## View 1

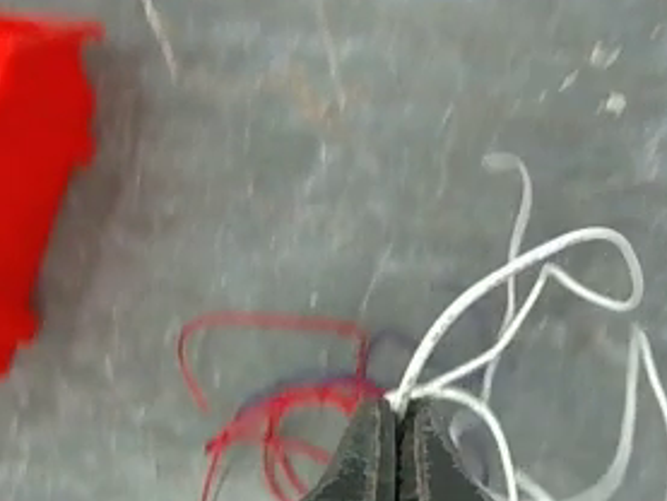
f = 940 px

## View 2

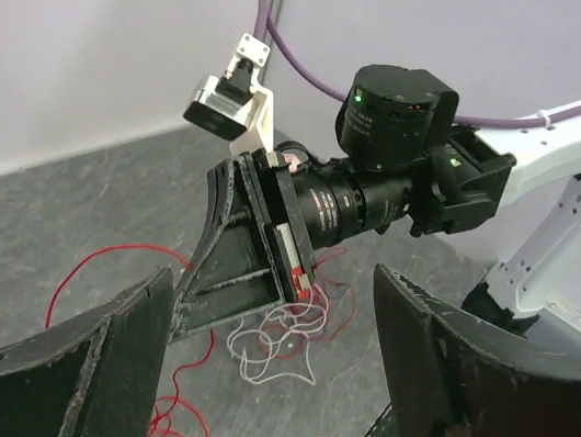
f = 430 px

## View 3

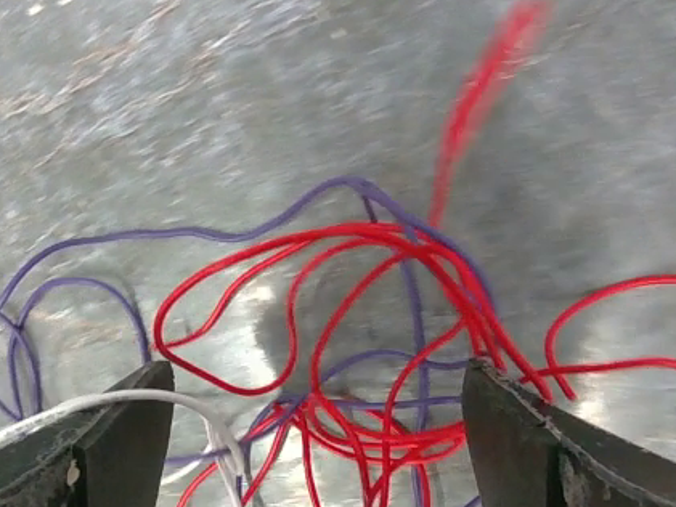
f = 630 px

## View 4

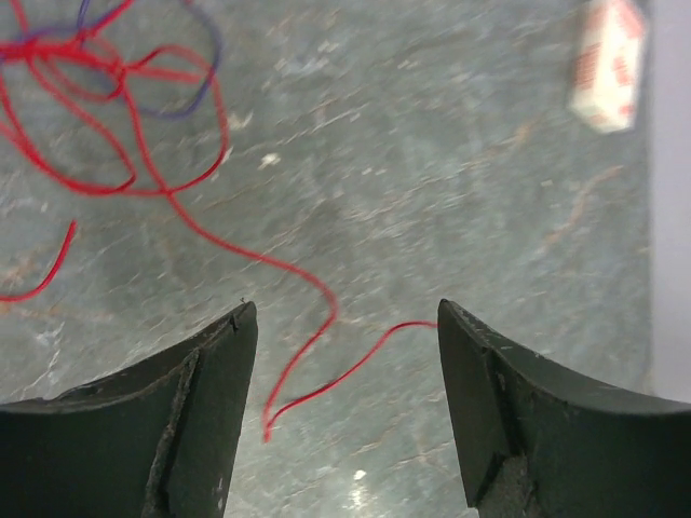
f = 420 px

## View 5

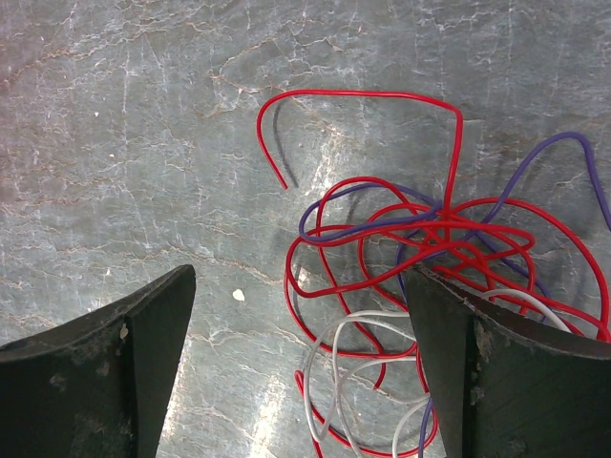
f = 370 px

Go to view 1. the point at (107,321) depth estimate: 43.9 cm
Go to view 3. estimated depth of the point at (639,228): 15.7 cm
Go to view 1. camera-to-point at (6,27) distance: 45.0 cm
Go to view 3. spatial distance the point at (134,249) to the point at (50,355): 4.6 cm
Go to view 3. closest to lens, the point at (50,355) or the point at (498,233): the point at (498,233)
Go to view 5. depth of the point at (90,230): 23.5 cm
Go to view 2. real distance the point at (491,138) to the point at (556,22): 51.8 cm
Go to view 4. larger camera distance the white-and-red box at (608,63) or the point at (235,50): the white-and-red box at (608,63)
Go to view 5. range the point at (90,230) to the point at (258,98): 14.4 cm
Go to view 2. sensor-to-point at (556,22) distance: 71.2 cm
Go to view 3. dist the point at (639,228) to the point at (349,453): 9.8 cm
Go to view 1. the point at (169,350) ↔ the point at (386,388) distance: 10.1 cm
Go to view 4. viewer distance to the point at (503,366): 9.0 cm
